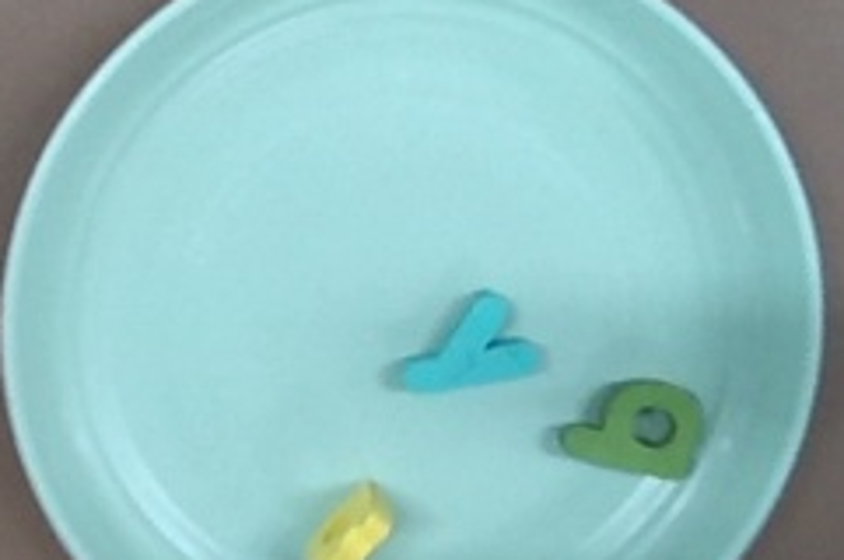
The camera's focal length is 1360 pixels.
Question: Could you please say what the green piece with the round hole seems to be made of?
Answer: It seems to be made of foam, painted wood or a similar solid material.

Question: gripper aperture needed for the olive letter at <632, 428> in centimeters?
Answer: about 3 cm

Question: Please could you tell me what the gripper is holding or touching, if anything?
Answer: Nothing that can be seen; no gripper is in view.

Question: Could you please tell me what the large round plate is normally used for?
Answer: It is normally used for serving or holding food.

